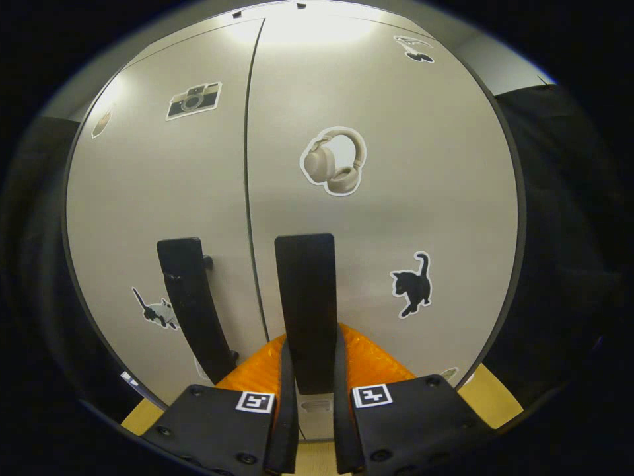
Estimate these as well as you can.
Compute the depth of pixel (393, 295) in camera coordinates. 15.9 centimeters
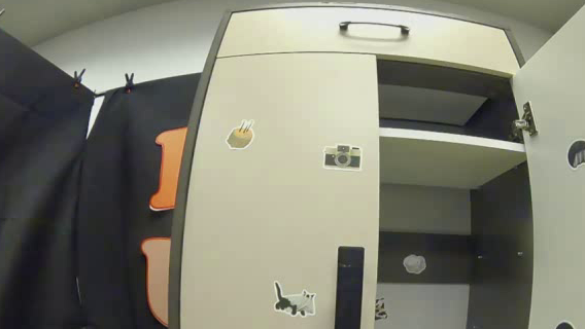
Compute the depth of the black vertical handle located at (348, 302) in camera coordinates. 31.4 centimeters
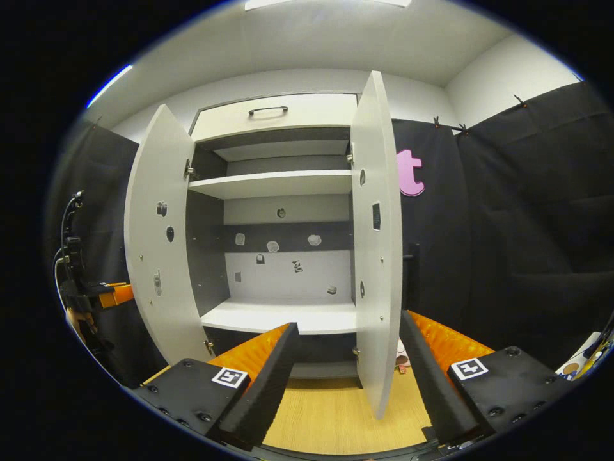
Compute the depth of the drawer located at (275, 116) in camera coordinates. 19.3 centimeters
